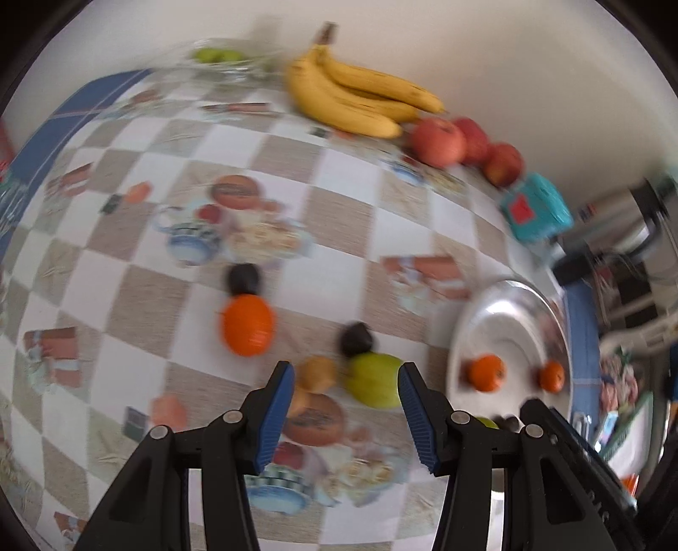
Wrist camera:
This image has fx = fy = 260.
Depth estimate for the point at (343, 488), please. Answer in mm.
around 158 millimeters
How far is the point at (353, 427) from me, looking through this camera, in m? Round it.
around 0.18 meters
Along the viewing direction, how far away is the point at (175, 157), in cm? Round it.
around 20 centimeters
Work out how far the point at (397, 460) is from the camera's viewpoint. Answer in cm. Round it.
around 18 centimeters
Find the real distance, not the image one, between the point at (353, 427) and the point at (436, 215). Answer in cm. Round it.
around 23 centimeters
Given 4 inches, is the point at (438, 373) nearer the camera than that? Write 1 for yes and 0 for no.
0
